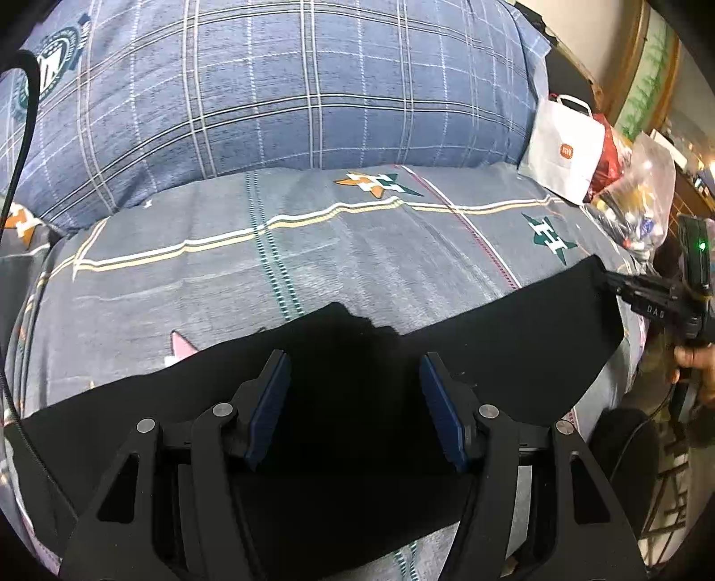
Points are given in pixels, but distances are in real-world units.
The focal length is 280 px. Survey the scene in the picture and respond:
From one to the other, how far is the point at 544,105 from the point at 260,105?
2.024 feet

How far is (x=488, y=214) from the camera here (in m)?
0.327

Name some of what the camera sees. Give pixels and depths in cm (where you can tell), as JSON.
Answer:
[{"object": "black cable", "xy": [27, 136]}, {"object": "grey patterned bed sheet", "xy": [313, 259], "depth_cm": 22.4}]

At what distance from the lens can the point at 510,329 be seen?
0.189 meters

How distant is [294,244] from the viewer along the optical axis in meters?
0.234

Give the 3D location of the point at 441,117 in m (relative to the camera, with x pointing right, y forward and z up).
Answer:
(0.154, 0.398, 0.308)

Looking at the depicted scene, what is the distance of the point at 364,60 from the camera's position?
0.295 m

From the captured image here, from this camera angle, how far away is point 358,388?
14.5 cm

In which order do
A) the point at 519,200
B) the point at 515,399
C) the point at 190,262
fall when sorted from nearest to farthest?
the point at 515,399 < the point at 190,262 < the point at 519,200

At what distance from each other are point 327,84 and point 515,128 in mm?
459

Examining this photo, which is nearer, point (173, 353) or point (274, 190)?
point (173, 353)

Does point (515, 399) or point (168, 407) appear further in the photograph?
point (515, 399)

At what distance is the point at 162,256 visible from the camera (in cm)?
20.9

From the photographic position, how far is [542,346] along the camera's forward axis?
0.180 metres

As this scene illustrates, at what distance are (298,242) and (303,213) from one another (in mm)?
47

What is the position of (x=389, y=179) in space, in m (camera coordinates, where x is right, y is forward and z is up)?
(0.049, 0.356, 0.156)

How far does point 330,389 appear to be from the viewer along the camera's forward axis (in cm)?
14.3

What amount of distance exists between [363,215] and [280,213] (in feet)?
0.275
